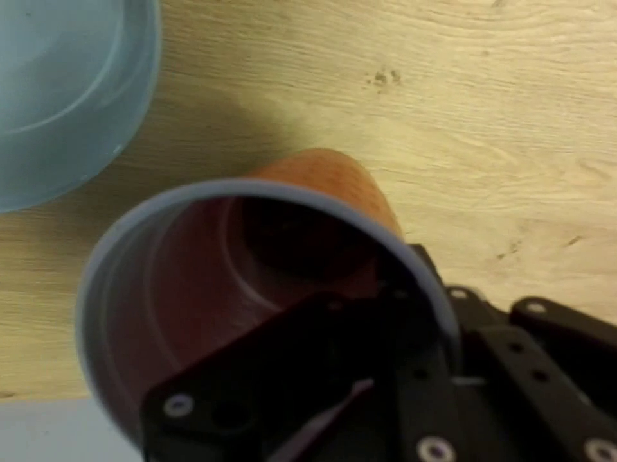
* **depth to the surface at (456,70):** 29 cm
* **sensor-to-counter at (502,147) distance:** 35 cm
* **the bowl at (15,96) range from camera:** 23 cm
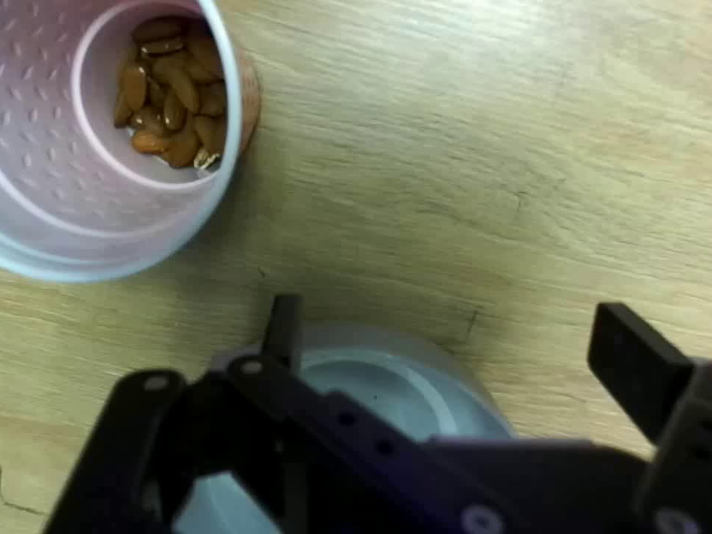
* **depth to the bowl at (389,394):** 26 cm
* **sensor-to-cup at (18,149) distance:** 17 cm
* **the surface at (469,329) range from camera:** 27 cm
